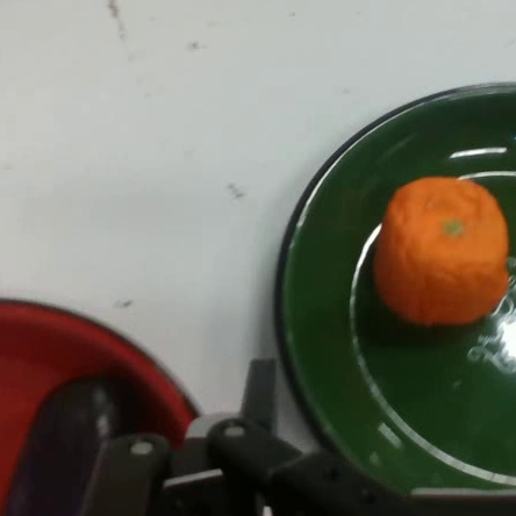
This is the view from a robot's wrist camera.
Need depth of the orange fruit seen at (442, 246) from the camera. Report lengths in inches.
about 11.6in
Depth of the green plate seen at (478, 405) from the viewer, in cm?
about 31.2cm
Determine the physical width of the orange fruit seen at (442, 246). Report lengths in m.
about 0.057m
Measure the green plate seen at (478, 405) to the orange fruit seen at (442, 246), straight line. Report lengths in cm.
about 7.4cm
